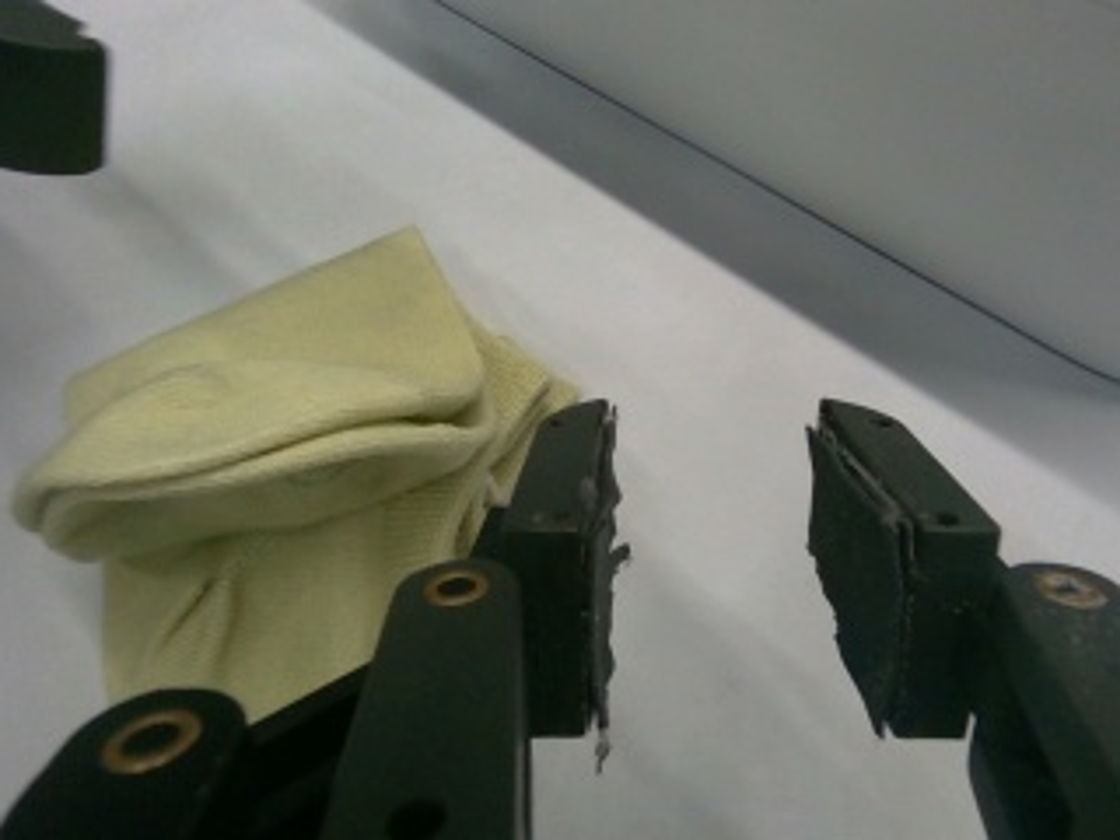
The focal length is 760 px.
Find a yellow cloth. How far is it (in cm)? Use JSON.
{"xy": [281, 463], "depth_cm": 11.9}
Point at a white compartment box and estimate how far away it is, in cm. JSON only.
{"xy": [1111, 159], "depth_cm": 13.0}
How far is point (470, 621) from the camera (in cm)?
6.3
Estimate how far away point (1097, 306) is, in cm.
15.3
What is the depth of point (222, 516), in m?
0.13
